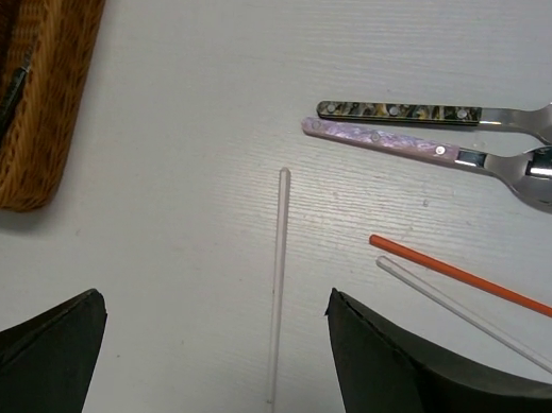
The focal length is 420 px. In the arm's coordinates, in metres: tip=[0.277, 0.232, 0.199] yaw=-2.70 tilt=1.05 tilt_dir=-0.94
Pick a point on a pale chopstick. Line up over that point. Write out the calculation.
Pale chopstick: at (276, 312)
Spot straight below the gripper: (296, 306)
Offset right in the picture ≈ -0.016 m
Offset up in the picture ≈ -0.004 m
Picture right, in the arm's axes = (cos(yaw), sin(yaw)) = (cos(-2.70), sin(-2.70)) = (-0.904, -0.427)
Picture up, in the arm's axes = (-sin(yaw), cos(yaw)) = (0.427, -0.904)
Move = offset right * picture right + offset up * picture up = -0.016 * (-0.904, -0.427) + (-0.004) * (0.427, -0.904) = (0.013, 0.010) m
Goal = tip + move = (0.277, 0.232) + (0.013, 0.010) = (0.290, 0.242) m
Length of the move = sqrt(0.013^2 + 0.010^2) = 0.016 m
Lined up before the move (within 0.02 m)? 0.016 < 0.02, so yes
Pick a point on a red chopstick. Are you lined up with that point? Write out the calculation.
Red chopstick: at (467, 277)
Spot straight below the gripper: (296, 306)
Offset right in the picture ≈ 0.120 m
Offset up in the picture ≈ 0.022 m
Picture right, in the arm's axes = (cos(yaw), sin(yaw)) = (cos(-2.70), sin(-2.70)) = (-0.904, -0.427)
Picture up, in the arm's axes = (-sin(yaw), cos(yaw)) = (0.427, -0.904)
Move = offset right * picture right + offset up * picture up = 0.120 * (-0.904, -0.427) + 0.022 * (0.427, -0.904) = (-0.099, -0.071) m
Goal = tip + move = (0.277, 0.232) + (-0.099, -0.071) = (0.178, 0.161) m
Length of the move = sqrt((-0.099)^2 + (-0.071)^2) = 0.122 m
Lined up (within 0.02 m)? 0.122 >= 0.02, so no
